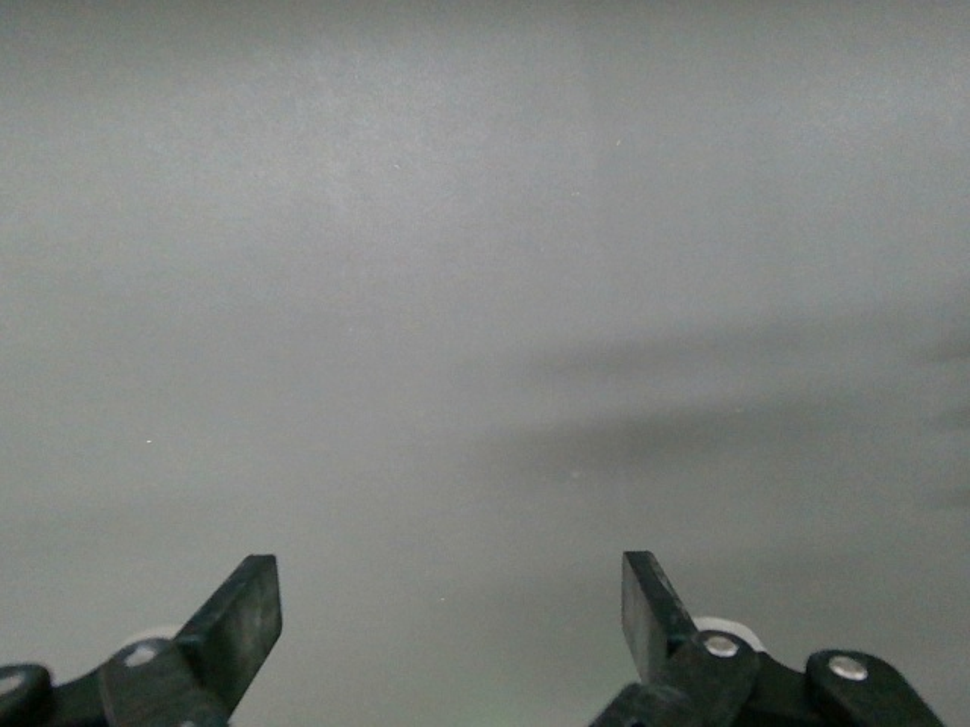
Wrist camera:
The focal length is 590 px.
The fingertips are 36 cm off the work surface.
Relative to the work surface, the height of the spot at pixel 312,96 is 0 cm.
